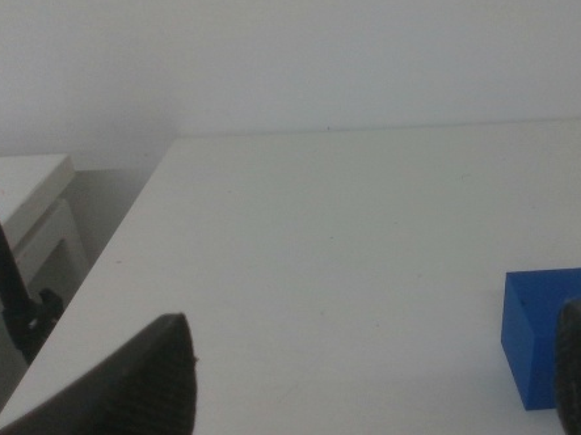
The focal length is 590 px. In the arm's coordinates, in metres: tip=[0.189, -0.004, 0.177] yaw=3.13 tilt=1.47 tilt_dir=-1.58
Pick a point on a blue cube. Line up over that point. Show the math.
Blue cube: at (540, 313)
Going straight down, the gripper lands: below the image
Error right in the image ≈ 0.078 m
Error up in the image ≈ 0.138 m
Image right, in the arm's axes = (cos(yaw), sin(yaw)) = (cos(3.13), sin(3.13)) = (-1.000, 0.012)
Image up, in the arm's axes = (-sin(yaw), cos(yaw)) = (-0.012, -1.000)
Move = error right × image right + error up × image up = 0.078 × (-1.000, 0.012) + 0.138 × (-0.012, -1.000) = (-0.080, -0.137) m
New position = tip + move = (0.189, -0.004) + (-0.080, -0.137) = (0.109, -0.141) m
Distance to move = √((-0.080)² + (-0.137)²) = 0.159 m
Already lined up (within 0.02 m)? 0.159 ≥ 0.02, so no
